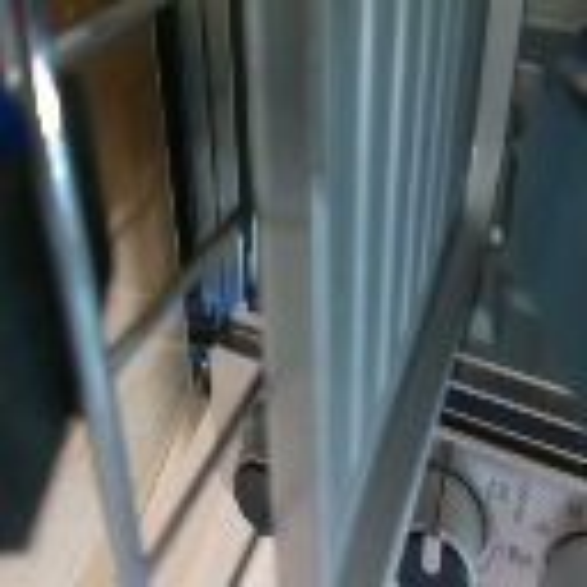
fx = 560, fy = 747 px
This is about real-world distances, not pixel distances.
the spot at (502, 506) to the spot at (282, 254) straight line	18 cm.
the spot at (227, 121) depth	21 cm.
range to the spot at (259, 80)	7 cm.
the spot at (213, 199) depth (from camera)	22 cm.
the spot at (259, 470) depth (from camera)	25 cm.
distance camera to the spot at (502, 506)	22 cm.
estimated depth of the spot at (282, 254)	8 cm.
the spot at (309, 249) distance from lens	7 cm.
